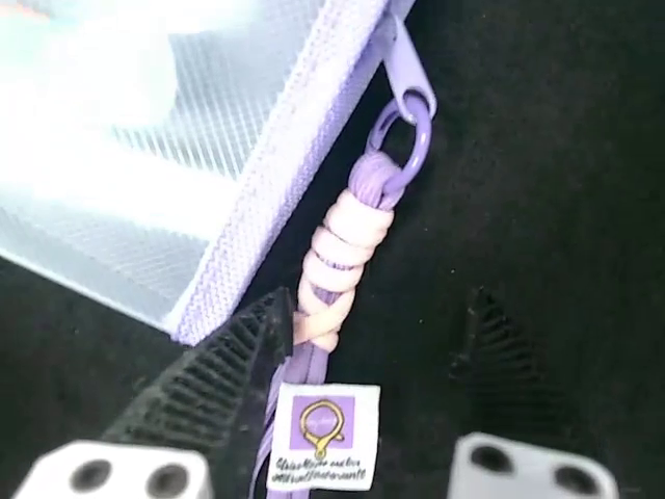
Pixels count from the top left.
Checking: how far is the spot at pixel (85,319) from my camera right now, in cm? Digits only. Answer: 14.8
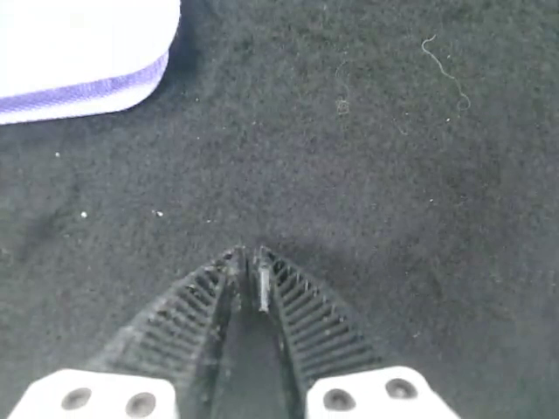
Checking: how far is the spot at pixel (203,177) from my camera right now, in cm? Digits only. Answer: 15.2
